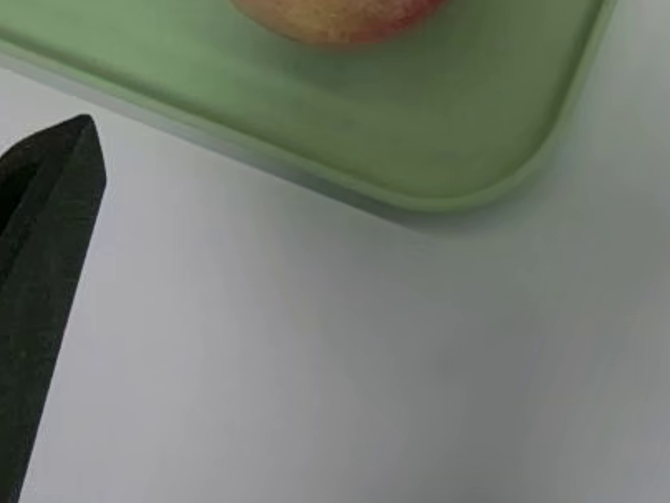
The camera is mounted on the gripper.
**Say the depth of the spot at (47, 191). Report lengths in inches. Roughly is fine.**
I'd say 4 inches.

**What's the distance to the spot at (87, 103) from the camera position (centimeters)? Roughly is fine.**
31 centimeters.

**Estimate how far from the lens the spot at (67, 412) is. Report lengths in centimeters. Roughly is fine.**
29 centimeters.

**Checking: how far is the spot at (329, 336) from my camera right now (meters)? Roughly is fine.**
0.28 meters or so.

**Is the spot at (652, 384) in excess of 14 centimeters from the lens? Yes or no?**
yes

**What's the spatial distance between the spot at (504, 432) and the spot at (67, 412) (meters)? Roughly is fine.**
I get 0.12 meters.

